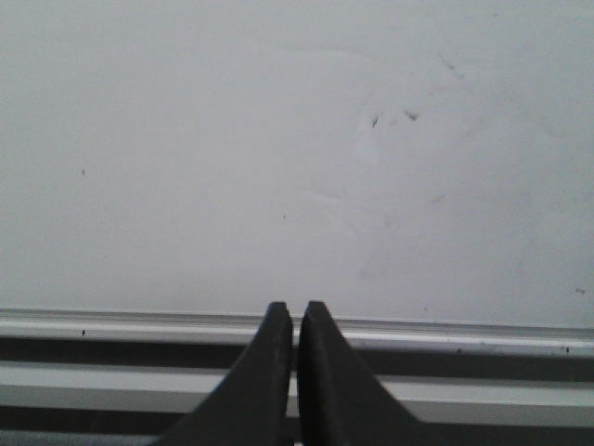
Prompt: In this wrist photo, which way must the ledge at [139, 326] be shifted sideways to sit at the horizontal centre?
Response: right

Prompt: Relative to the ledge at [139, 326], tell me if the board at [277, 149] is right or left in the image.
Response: right

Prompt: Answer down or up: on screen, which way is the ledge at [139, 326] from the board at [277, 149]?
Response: down

